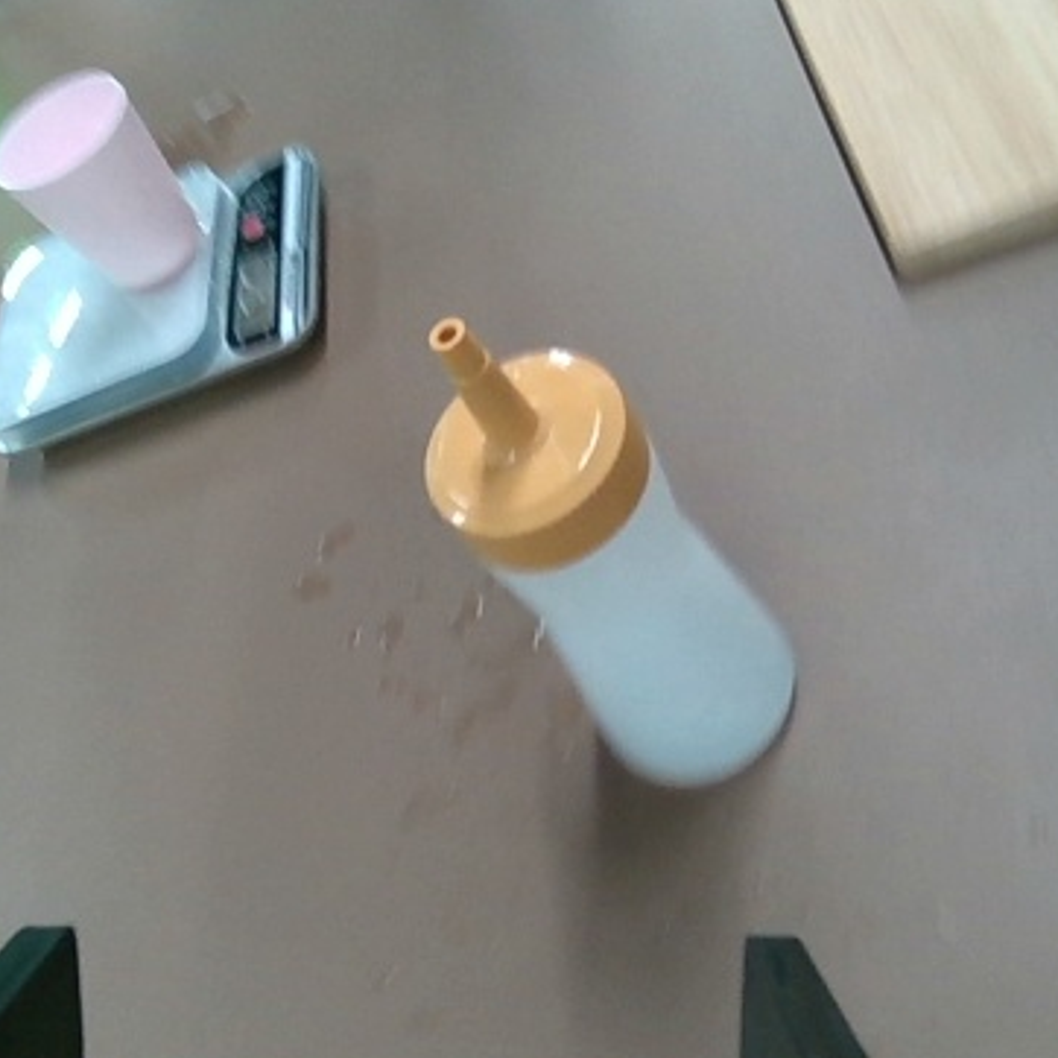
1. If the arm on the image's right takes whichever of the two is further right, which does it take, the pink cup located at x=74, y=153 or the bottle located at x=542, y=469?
The bottle
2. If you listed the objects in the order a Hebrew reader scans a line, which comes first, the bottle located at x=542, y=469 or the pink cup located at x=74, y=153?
The bottle
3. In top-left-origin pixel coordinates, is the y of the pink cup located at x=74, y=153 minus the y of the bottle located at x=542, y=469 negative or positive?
Negative
